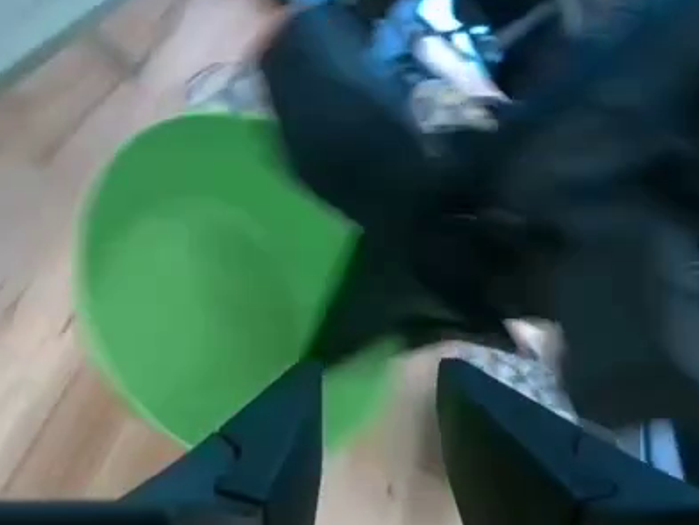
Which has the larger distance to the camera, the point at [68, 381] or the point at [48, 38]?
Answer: point at [68, 381]
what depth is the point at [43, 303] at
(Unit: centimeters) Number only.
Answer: 28.4
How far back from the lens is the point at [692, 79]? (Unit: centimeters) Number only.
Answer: 14.3
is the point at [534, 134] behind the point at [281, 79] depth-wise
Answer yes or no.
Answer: yes
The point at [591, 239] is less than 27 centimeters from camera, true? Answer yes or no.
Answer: yes
